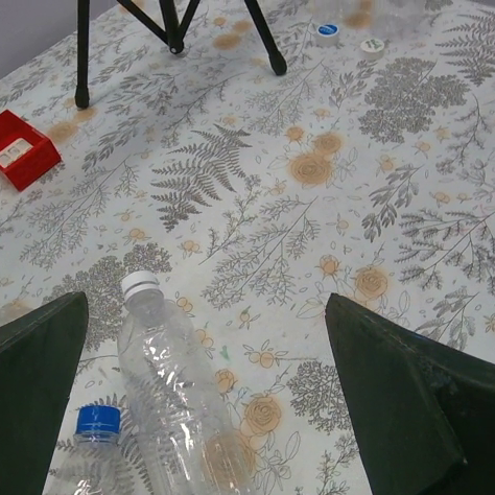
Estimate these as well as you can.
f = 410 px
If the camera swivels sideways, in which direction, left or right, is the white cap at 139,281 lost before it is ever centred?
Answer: Right.
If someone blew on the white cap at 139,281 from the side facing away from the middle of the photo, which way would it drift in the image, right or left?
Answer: Right.
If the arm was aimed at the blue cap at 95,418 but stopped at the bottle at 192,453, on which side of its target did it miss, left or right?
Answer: Right.
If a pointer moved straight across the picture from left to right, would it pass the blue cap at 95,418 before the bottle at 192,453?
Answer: Yes.
